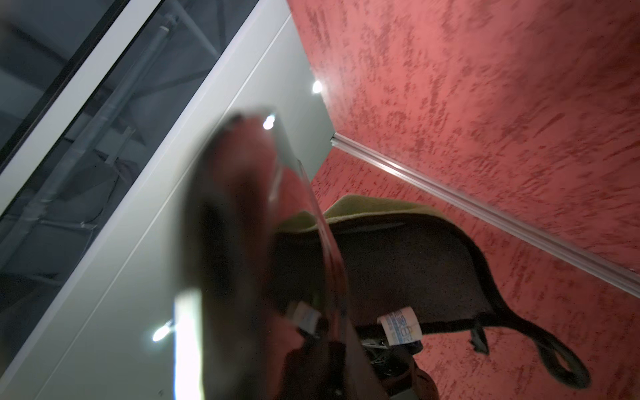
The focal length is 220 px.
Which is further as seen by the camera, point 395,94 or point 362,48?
point 395,94

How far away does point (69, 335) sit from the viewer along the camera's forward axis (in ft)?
4.84

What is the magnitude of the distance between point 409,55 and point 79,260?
2.31 metres

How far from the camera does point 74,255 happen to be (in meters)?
1.57

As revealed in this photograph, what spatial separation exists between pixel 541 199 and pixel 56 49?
2.20 meters

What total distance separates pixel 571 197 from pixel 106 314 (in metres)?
2.45

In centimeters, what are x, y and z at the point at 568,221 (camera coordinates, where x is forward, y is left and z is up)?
(49.9, -56.3, -5.3)

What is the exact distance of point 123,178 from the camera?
158.2 centimetres

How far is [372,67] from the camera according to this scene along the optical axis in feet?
1.43

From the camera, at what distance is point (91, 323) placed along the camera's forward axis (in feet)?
5.10

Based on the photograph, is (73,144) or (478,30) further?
(73,144)

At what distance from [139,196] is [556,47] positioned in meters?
1.88

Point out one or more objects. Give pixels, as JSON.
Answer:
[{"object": "label", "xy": [400, 325]}]

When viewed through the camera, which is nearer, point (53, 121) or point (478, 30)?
point (478, 30)

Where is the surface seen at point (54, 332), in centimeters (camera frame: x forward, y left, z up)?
(139.9, 163.3, -79.3)

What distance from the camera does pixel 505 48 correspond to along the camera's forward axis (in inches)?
10.96

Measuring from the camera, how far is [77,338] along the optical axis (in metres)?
1.53

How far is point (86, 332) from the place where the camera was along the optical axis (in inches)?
61.19
